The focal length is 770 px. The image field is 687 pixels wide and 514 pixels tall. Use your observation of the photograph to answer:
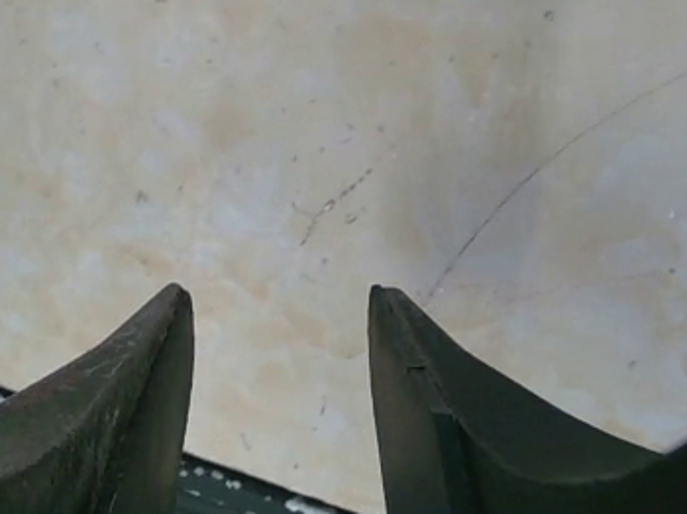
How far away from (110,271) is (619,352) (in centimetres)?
16.3

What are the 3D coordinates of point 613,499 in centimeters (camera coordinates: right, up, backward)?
(1.5, -1.4, -4.5)

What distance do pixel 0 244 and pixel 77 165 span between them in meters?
0.048

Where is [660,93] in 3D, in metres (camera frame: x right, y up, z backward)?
(0.079, 0.041, -0.192)

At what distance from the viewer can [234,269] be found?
245mm

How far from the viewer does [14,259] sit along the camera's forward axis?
27.7cm

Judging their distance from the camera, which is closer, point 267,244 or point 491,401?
point 491,401

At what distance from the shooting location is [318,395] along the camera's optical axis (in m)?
0.244

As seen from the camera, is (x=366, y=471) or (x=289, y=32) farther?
(x=366, y=471)

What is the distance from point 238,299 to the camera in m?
0.247

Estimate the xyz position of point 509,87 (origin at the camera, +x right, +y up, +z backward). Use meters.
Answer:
(0.044, 0.045, -0.204)

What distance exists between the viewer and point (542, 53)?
0.199 meters

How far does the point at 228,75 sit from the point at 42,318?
0.118m

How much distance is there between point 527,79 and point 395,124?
0.124 ft

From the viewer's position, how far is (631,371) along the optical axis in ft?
0.687

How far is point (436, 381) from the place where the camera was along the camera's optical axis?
0.323 ft

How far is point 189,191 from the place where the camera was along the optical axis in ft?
0.804

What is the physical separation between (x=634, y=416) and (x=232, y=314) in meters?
0.122

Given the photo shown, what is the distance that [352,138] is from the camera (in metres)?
0.222

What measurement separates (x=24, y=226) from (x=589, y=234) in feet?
0.630

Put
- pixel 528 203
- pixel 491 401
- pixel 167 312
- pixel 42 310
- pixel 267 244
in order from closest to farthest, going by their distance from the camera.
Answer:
pixel 491 401
pixel 167 312
pixel 528 203
pixel 267 244
pixel 42 310

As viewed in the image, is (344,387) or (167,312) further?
(344,387)

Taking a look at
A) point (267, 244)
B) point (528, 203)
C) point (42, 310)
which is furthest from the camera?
point (42, 310)
